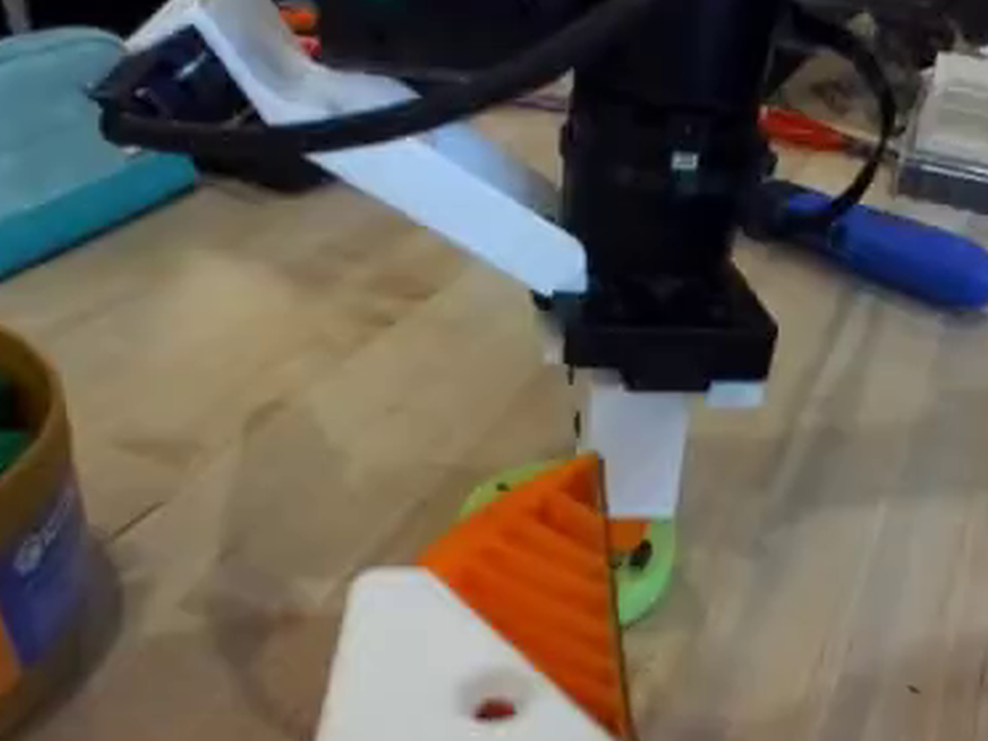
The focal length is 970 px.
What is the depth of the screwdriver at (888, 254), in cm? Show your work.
Actual span ≈ 4.4 cm
Endpoints: (879, 282), (901, 216)
Span in the image = sqrt((901 - 879)^2 + (282 - 216)^2) = 70 px
Depth = focal length * actual span / span in the image = 970 * 4.4 / 70 = 61.0 cm
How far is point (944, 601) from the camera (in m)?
0.41
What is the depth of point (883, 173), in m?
0.83
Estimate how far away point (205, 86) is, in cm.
23.8
